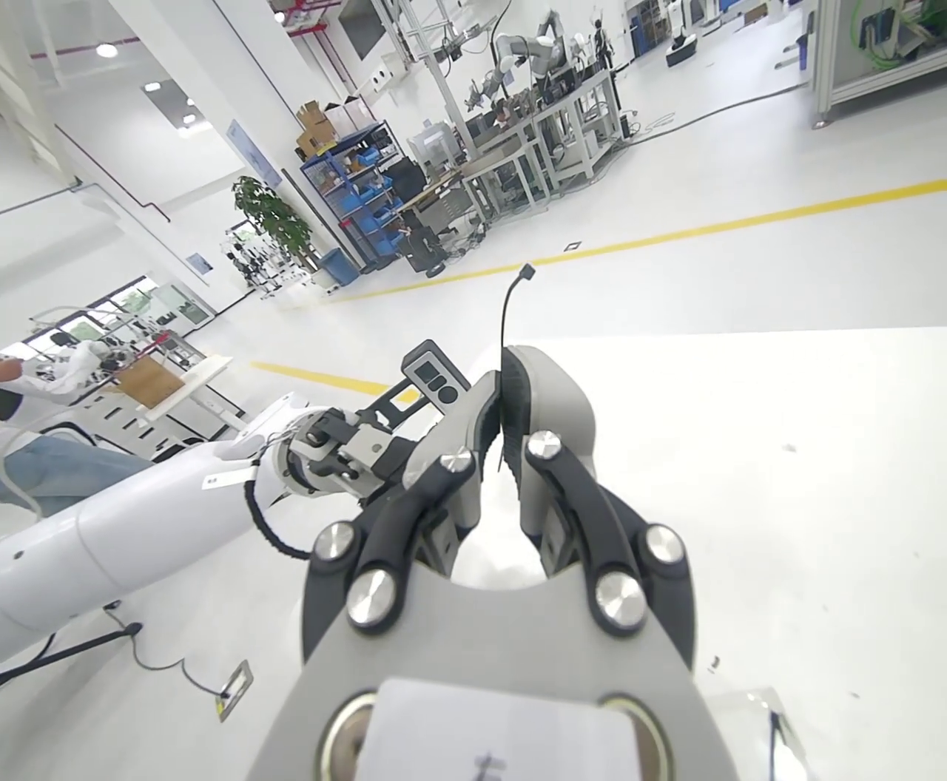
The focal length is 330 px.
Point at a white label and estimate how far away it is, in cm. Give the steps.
Pixel: (425, 731)
Edges: (368, 729), (632, 729)
Apparent span = 632 - 368 = 264 px
Real span ≈ 3.6 cm
Distance from the camera = focal length × real span / apparent span = 330 × 3.6 / 264 = 4.5 cm
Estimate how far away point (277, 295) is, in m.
6.069
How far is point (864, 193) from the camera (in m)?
1.586
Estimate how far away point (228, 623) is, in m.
1.471
